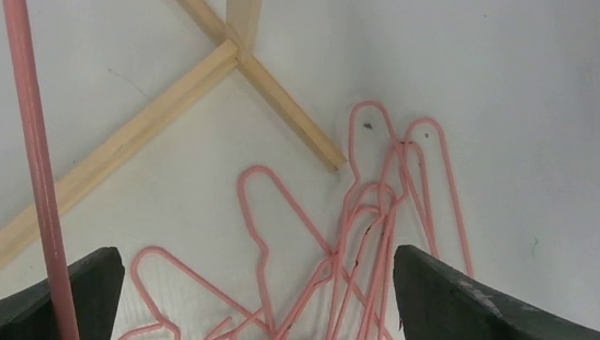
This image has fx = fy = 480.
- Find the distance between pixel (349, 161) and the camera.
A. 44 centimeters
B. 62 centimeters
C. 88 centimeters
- A. 44 centimeters
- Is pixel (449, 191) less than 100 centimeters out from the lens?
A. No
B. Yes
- B. Yes
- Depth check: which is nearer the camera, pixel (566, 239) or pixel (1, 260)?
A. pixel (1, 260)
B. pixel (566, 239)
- A. pixel (1, 260)
